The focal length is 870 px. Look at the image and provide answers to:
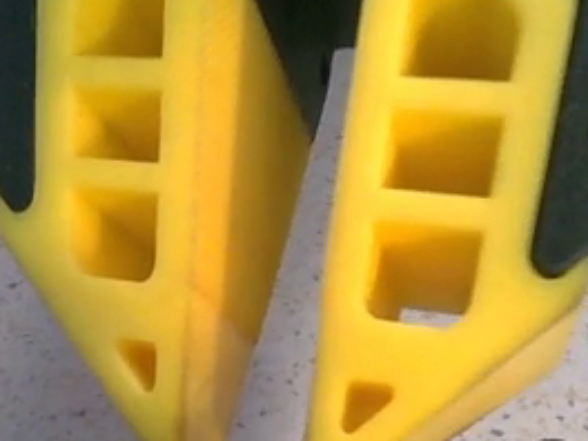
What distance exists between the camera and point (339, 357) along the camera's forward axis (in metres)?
0.089

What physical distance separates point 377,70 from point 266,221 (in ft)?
0.126

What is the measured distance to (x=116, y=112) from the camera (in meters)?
0.100

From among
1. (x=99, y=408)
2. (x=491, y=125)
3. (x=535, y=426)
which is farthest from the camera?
(x=99, y=408)

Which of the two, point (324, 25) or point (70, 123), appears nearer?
point (70, 123)

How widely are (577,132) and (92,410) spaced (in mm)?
260

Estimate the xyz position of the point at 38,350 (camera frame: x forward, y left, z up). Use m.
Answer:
(0.339, 0.103, -0.052)

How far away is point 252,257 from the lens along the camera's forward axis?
116mm

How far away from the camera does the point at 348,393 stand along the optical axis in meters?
0.090

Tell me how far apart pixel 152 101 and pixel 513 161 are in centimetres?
3.9

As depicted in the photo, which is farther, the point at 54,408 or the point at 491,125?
the point at 54,408

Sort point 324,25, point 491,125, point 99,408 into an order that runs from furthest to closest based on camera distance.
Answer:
point 99,408
point 324,25
point 491,125

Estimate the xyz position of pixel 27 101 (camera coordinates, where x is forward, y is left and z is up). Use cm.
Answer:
(9.9, 3.0, 1.4)

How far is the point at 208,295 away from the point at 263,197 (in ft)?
0.078

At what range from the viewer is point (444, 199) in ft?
0.286

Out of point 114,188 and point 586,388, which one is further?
point 586,388

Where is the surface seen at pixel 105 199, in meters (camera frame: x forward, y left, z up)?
(0.099, 0.022, 0.002)

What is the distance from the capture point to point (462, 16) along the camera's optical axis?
0.092 metres

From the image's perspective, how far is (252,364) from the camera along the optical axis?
0.317 metres

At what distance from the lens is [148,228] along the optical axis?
103 millimetres

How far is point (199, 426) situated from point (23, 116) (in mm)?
41

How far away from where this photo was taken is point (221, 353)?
0.344 ft
